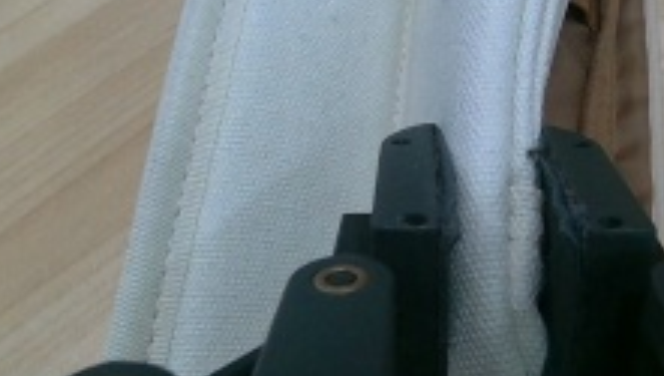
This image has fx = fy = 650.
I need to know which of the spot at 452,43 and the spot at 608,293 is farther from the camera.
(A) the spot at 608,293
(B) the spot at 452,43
(B)
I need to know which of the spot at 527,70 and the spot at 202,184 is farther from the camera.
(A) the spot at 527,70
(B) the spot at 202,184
(B)
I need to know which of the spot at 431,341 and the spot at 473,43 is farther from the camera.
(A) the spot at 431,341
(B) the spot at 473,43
(B)
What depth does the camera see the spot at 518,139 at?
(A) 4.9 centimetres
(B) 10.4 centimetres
(B)
